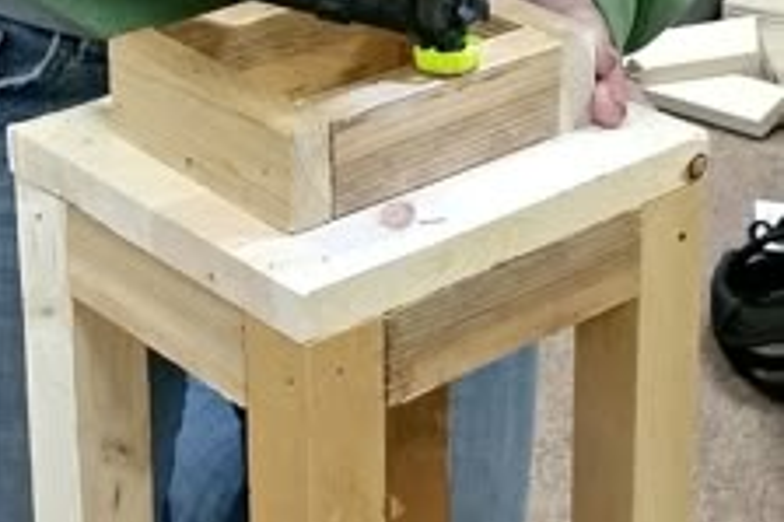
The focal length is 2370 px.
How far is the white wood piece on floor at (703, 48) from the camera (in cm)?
251.4
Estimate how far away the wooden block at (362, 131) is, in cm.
104.1
